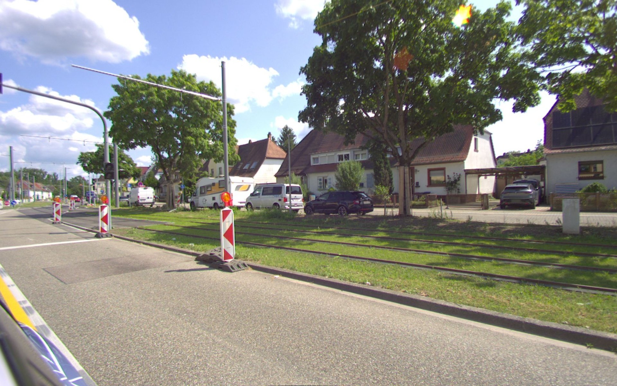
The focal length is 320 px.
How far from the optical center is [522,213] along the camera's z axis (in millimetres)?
17621

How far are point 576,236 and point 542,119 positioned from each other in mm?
18866

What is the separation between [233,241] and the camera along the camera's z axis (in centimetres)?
1098

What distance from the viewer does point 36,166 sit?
55.7m

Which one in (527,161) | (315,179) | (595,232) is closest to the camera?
(595,232)

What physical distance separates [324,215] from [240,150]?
136 feet

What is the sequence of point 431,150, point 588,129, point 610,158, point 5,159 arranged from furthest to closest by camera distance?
point 5,159 > point 431,150 > point 588,129 > point 610,158

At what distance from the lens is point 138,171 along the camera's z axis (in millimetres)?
58632

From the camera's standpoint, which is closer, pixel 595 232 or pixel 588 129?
pixel 595 232

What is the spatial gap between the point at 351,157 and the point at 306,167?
6.90 meters

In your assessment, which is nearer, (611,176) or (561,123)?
(611,176)

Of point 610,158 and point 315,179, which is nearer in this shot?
point 610,158

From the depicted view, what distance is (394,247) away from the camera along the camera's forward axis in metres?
8.84

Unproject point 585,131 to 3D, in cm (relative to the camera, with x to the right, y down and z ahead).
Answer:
(1895, -395, 2158)

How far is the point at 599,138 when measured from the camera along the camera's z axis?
2075cm

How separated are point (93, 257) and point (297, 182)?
2365 cm

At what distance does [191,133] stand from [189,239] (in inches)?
702

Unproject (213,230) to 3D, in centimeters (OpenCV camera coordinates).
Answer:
(-420, 173, 1496)

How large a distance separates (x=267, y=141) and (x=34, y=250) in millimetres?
42007

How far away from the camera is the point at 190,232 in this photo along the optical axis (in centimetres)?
1421

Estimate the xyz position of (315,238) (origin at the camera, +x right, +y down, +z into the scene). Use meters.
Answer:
(0.41, 1.55, 10.97)

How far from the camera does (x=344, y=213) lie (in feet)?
56.9

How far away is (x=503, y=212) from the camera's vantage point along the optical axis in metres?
18.4
